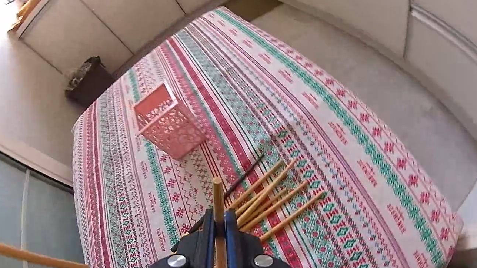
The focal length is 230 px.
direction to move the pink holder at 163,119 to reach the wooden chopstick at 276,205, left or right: right
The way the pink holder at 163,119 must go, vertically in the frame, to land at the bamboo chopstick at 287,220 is down.
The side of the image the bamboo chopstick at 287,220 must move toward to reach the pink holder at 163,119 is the left.
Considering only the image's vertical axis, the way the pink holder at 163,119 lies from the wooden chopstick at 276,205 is up.
